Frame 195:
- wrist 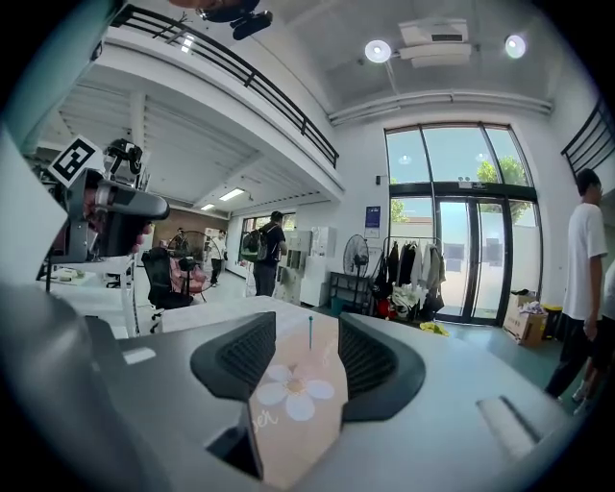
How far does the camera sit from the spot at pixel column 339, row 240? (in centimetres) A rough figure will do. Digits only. 323
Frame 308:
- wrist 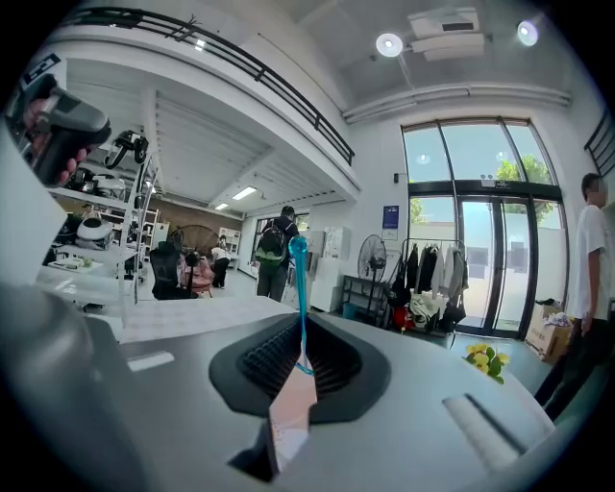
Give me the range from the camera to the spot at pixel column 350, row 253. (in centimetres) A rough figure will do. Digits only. 301
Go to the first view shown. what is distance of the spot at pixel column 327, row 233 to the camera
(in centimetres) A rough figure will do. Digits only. 305
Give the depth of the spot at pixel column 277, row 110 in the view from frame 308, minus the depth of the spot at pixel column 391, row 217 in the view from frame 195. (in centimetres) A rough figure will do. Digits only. -147
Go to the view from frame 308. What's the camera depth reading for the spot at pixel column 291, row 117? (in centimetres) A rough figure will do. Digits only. 149
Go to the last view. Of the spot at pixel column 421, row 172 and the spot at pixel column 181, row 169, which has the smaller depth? spot at pixel column 421, row 172
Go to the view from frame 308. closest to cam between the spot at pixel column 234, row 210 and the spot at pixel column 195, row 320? spot at pixel column 195, row 320
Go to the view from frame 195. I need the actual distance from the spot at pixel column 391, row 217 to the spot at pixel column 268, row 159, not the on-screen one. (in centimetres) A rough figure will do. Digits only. 273
